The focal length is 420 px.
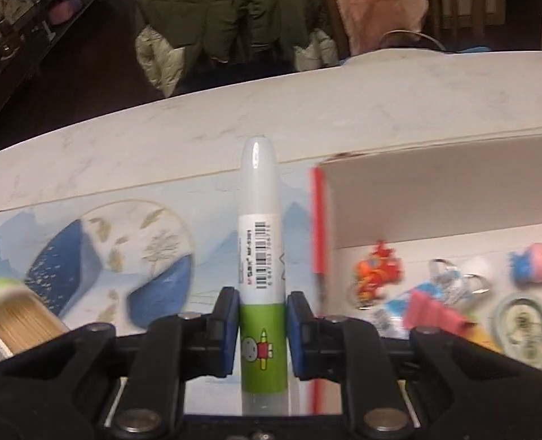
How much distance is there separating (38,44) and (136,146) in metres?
3.104

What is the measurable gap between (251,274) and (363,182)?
201 mm

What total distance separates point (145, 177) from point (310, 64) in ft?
2.577

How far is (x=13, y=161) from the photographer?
26.23 inches

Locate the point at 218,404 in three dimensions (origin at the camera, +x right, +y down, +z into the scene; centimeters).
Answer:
(-4.2, 15.2, 32.1)

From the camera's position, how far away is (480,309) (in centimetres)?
31.1

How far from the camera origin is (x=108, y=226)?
1.601 ft

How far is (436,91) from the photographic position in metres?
0.491

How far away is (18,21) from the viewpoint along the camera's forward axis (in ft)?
8.977

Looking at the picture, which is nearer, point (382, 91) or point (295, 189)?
point (295, 189)

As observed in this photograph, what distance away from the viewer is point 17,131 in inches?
95.56

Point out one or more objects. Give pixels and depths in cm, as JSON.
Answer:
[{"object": "toothpick jar", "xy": [8, 315], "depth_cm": 16.9}, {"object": "white cardboard box", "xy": [471, 200], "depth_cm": 32.4}, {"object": "blue patterned mat", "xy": [104, 244], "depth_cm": 46.8}]

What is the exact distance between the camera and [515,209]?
0.327 m

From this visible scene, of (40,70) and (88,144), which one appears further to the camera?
(40,70)

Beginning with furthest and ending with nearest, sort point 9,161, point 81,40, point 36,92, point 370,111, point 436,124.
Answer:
point 81,40, point 36,92, point 9,161, point 370,111, point 436,124

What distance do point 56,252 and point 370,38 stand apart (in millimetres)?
923

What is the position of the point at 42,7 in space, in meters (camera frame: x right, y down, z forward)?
(-1.990, -1.831, 2.924)

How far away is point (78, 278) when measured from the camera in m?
0.447
